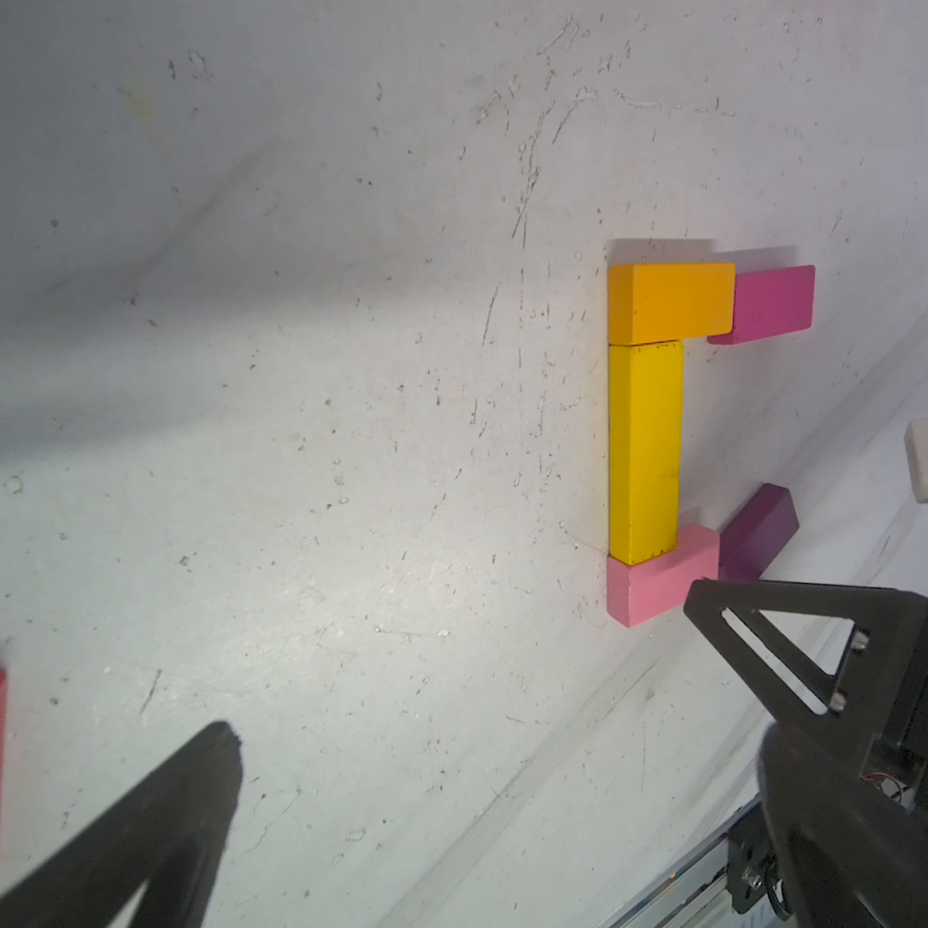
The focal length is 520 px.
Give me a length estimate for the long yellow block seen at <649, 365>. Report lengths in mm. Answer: 89
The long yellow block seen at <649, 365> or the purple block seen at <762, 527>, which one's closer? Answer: long yellow block
